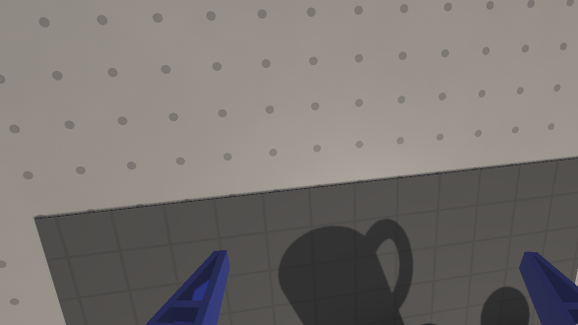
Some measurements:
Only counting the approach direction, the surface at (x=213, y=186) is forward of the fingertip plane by 13 centimetres.
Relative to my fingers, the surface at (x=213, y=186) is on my left.
